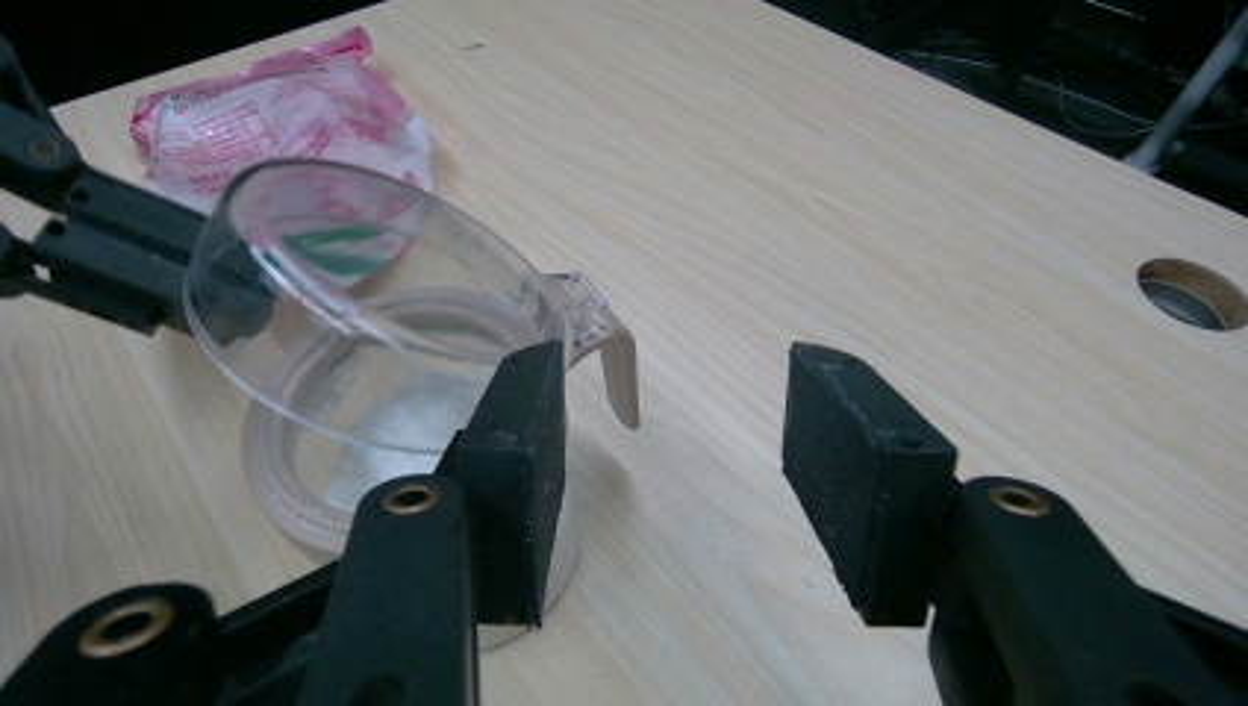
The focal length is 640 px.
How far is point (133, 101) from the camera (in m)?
0.41
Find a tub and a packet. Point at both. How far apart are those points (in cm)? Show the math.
Tub: pixel (316, 454), depth ≈ 16.1 cm
Packet: pixel (278, 122), depth ≈ 34.2 cm
Offset in the image plane ≈ 18.5 cm
Depth offset = 34.2 − 16.1 = 18.1 cm
Total distance = √(offset in the image plane² + depth offset²) = √(18.5² + 18.1²) = 25.9 cm
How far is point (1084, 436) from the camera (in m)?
0.27
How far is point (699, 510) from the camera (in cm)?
24.4
